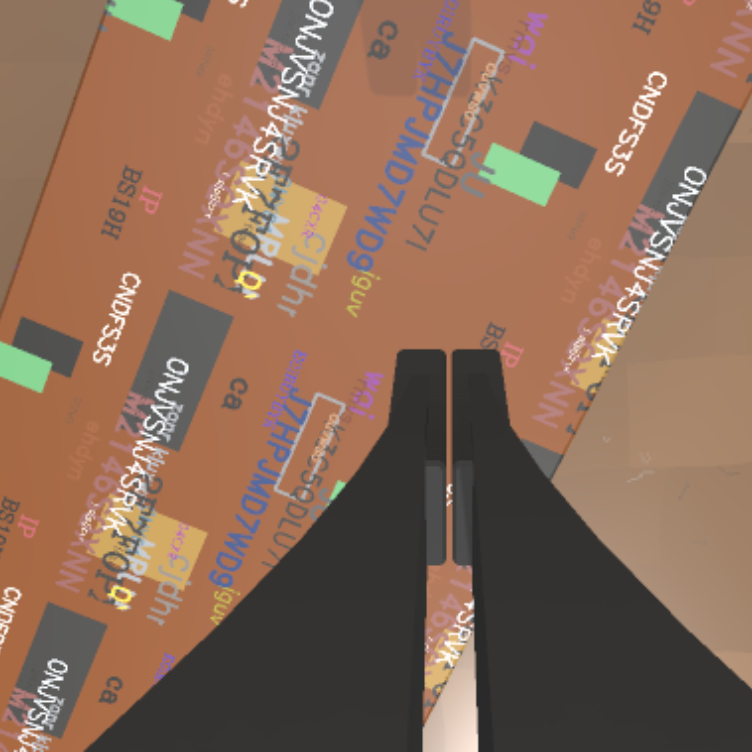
Operator: How far above or below the gripper's pointing line does pixel [723, 24] sit in the in-hand camera?
Options: down by 5.4 cm | up by 5.4 cm
Robot: up by 5.4 cm
Operator: which direction should the robot hand go, and how much, to face pixel [247, 54] straight on
Options: right by 3.5 cm, up by 4.9 cm | left by 3.5 cm, down by 4.9 cm | right by 3.5 cm, down by 4.9 cm | left by 3.5 cm, up by 4.9 cm
Robot: left by 3.5 cm, up by 4.9 cm
Operator: The box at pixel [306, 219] is the target. How far do I shift sideways and vertically to align?
Options: left by 2.5 cm, up by 2.0 cm | right by 2.5 cm, down by 2.0 cm | left by 2.5 cm, down by 2.0 cm | right by 2.5 cm, up by 2.0 cm
Robot: left by 2.5 cm, up by 2.0 cm
Operator: Given the gripper's current pointing direction, how far ahead of the fingertips is pixel [247, 54]?
Options: 6.5 cm | 0.8 cm | 1.6 cm | 3.2 cm
Robot: 3.2 cm
Operator: what's the side-to-side gap from the fingers to pixel [723, 24]
Options: right by 4.6 cm | left by 4.6 cm
Robot: right by 4.6 cm
Operator: Along the line the hand is pointing, how far ahead of the fingertips does the box lie?
Options: 3.2 cm | 0.7 cm | 1.5 cm | 6.6 cm
Robot: 3.2 cm
Operator: In gripper-forward terms, how far away is pixel [723, 24] from the tips?
Options: 5.6 cm | 3.1 cm
Robot: 3.1 cm
